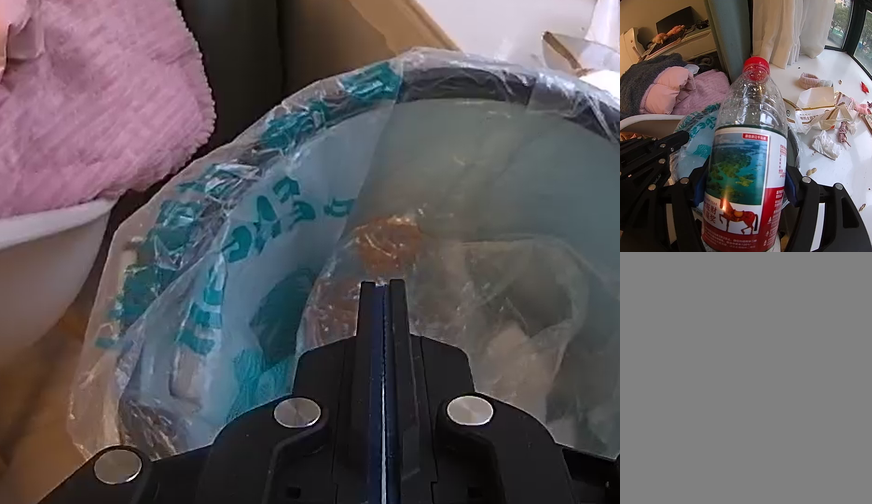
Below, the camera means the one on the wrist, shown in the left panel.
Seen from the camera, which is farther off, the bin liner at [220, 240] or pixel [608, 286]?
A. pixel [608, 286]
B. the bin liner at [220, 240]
A
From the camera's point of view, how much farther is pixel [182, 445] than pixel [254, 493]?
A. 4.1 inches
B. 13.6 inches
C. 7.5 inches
A
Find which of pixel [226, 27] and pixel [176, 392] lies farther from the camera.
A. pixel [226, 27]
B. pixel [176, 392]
A
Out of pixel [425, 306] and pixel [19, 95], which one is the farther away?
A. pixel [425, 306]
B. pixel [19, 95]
B
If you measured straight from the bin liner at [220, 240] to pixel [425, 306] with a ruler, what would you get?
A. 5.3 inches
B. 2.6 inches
A
